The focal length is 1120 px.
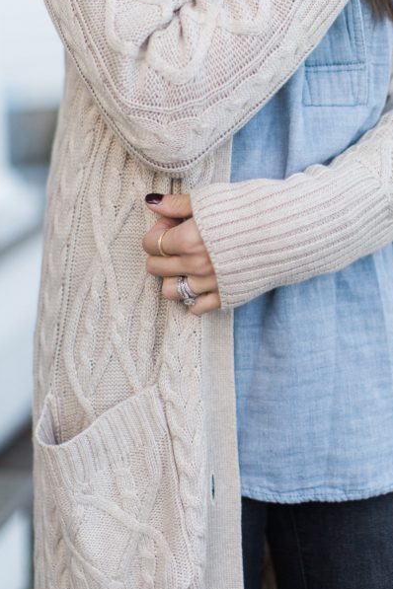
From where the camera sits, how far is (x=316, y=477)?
134cm

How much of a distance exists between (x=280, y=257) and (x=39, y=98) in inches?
198

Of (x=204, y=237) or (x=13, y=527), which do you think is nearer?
(x=204, y=237)

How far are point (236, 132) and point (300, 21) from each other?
161 millimetres

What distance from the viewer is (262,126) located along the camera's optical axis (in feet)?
4.27

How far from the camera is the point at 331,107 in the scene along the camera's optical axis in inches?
51.1

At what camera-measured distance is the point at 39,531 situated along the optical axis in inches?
57.0

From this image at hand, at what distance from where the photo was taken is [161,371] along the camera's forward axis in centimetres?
128

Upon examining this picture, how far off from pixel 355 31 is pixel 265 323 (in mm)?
362

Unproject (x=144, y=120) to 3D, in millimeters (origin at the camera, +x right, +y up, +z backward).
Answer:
(-55, 184, -1180)

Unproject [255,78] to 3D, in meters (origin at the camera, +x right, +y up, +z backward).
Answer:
(0.06, 0.23, -1.17)

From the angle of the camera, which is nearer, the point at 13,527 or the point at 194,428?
the point at 194,428

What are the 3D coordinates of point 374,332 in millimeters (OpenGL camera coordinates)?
(214, -46, -1344)

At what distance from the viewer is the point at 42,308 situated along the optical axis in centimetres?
139

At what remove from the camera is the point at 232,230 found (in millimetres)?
1209

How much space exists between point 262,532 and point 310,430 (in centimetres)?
17

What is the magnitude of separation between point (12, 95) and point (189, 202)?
16.3ft

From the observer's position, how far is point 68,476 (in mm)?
1299

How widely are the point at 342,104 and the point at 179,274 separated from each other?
11.2 inches

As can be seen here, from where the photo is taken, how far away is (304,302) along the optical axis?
51.5 inches
